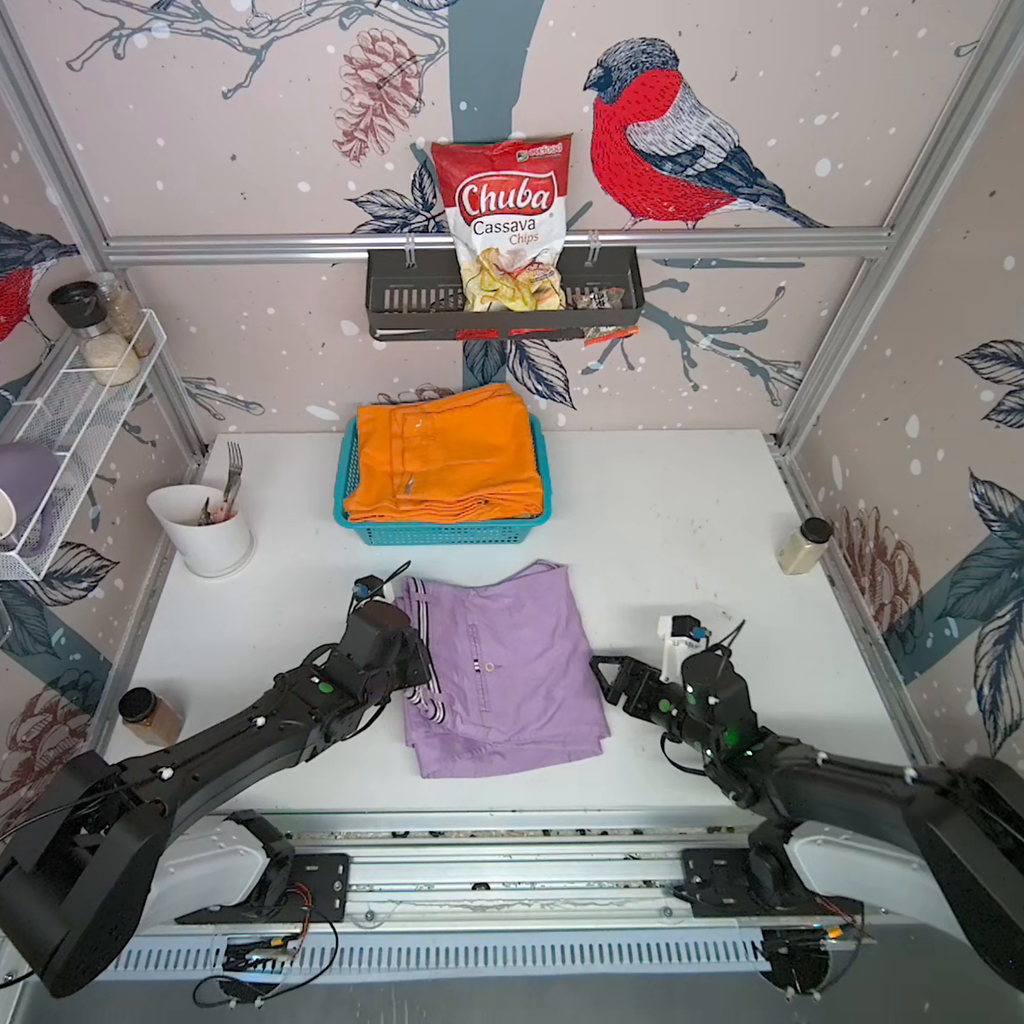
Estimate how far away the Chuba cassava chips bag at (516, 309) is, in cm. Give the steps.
True size ≈ 13.9 cm
Edge pixels: (468, 310), (564, 308)
Size in the image = √((564 − 468)² + (310 − 308)²) = 96 px
Focal length ≈ 620 px
Distance from the camera = focal length × true size ÷ size in the image = 620 × 13.9 ÷ 96 = 89.8 cm
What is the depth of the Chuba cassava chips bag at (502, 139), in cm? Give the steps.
True size ≈ 18.6 cm
Edge pixels: (431, 145), (573, 133)
Size in the image = √((573 − 431)² + (145 − 133)²) = 143 px
Distance from the camera = focal length × true size ÷ size in the image = 620 × 18.6 ÷ 143 = 80.6 cm
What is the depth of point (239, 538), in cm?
99.9
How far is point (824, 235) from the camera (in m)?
0.958
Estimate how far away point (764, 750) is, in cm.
66.5
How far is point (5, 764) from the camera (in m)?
0.770
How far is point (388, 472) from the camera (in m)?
1.062
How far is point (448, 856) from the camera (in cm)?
79.1
